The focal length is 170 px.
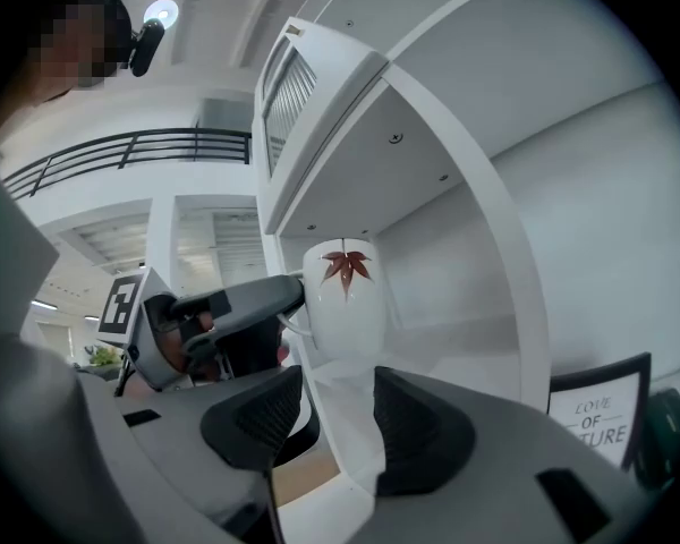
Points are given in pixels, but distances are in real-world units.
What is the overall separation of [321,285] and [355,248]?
39mm

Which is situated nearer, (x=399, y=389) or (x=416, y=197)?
(x=399, y=389)

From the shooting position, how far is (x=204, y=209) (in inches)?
55.98

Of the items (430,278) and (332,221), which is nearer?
(332,221)

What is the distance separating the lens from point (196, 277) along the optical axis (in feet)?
7.49

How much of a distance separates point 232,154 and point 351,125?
99.67 inches

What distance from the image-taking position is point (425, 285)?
0.33 metres

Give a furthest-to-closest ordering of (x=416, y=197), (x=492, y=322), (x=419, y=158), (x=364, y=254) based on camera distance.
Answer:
(x=416, y=197) > (x=492, y=322) > (x=419, y=158) > (x=364, y=254)

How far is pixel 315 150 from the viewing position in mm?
157

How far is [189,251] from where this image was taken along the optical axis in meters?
1.99

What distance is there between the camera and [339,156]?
0.506 feet

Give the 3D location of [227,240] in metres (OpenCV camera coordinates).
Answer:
(-1.626, -0.462, 2.196)

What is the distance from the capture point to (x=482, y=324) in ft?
0.71

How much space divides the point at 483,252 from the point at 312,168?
288 mm

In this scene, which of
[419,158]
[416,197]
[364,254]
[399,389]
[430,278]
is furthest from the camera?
[430,278]

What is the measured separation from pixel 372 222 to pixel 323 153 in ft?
0.63

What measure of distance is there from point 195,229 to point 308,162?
2.35 m

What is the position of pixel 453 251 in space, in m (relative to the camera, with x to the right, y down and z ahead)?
(0.208, -0.040, 0.279)

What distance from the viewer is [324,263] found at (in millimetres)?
133

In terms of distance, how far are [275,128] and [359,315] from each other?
344 millimetres

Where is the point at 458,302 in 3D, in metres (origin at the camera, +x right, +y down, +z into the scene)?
(0.218, 0.054, 0.276)

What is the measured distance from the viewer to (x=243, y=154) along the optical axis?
1.81m

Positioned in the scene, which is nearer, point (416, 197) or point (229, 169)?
point (416, 197)
